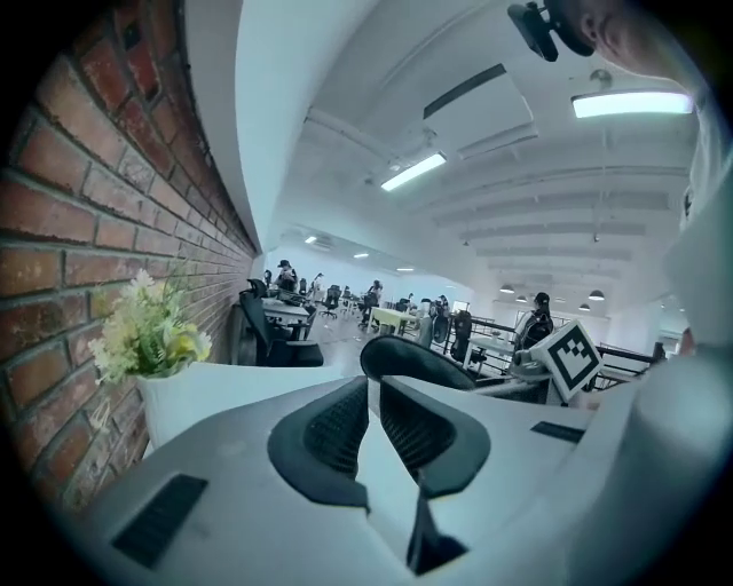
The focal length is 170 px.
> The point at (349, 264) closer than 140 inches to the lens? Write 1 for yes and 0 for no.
0
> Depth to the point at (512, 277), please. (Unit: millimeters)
approx. 4942 millimeters
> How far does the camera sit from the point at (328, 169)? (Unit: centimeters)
approx. 264.4 centimeters
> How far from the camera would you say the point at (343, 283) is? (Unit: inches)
approx. 190.4 inches
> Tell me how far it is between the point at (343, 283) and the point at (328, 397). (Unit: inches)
approx. 190.0 inches
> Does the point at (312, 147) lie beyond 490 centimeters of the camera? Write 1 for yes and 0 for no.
0
